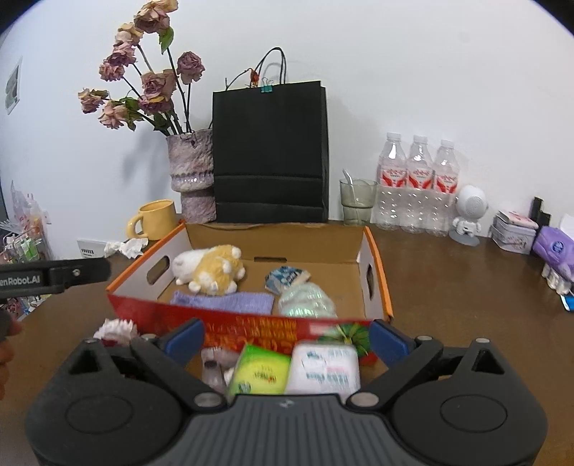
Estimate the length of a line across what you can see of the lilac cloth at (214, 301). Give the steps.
Physical size ≈ 13.9 cm
Edge pixels: (171, 300), (273, 304)
Size in pixels = √((273 - 171)² + (304 - 300)²) = 102 px
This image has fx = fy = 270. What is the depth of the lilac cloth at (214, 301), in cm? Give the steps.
Distance from the camera = focal length × physical size / size in pixels = 270 × 13.9 / 102 = 36.8 cm
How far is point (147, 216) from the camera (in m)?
0.570
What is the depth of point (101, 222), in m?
0.959
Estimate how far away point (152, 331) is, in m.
0.297
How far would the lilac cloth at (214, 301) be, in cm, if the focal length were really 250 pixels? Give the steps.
Distance from the camera = focal length × physical size / size in pixels = 250 × 13.9 / 102 = 34.1 cm
